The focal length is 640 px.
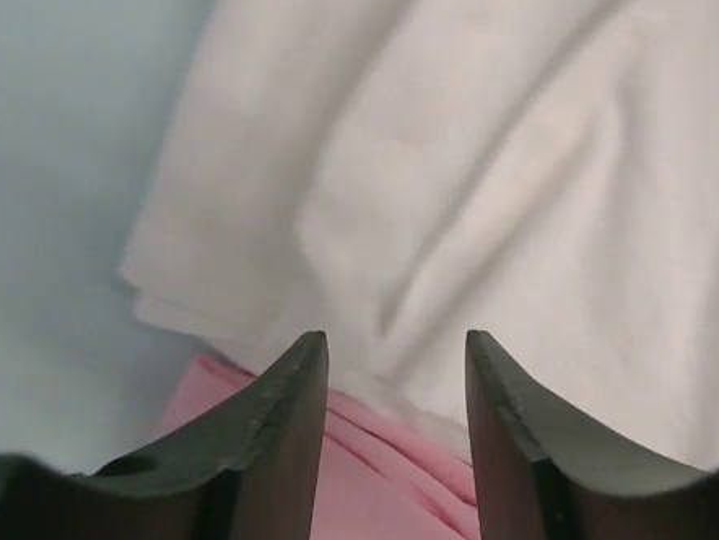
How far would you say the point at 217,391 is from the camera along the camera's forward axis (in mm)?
216

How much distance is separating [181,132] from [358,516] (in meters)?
0.140

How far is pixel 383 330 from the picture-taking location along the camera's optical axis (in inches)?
8.12

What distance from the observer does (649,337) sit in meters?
0.187

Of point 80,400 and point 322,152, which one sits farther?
point 80,400

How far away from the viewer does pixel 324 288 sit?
204 mm

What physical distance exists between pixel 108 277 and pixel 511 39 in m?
0.147

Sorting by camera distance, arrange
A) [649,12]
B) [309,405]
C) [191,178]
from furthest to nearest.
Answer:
1. [191,178]
2. [649,12]
3. [309,405]

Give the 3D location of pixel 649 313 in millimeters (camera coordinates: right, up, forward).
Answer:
(87, -13, 184)

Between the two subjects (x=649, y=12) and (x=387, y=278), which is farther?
(x=387, y=278)

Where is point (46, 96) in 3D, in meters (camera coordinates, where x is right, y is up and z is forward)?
(-0.093, 0.052, 0.194)

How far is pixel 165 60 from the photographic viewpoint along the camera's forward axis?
186mm

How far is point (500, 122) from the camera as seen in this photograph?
0.570 feet

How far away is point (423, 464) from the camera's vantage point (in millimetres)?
220

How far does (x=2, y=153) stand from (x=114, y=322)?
2.49 inches

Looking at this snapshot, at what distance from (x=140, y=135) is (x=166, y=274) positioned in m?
0.045

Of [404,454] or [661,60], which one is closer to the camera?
[661,60]

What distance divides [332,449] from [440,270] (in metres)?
0.075

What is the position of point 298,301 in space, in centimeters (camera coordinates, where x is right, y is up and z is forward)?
(-2.0, -1.0, 20.8)

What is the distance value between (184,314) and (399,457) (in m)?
0.088

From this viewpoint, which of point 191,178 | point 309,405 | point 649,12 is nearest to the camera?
point 309,405

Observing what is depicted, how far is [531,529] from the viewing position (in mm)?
73

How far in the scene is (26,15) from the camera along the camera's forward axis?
186 mm
